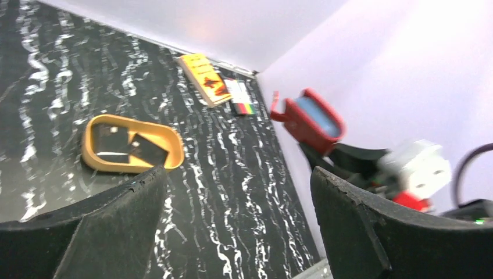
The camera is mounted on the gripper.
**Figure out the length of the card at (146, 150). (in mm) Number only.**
79

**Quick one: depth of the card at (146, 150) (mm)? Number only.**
538

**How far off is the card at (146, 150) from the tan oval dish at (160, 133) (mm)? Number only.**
52

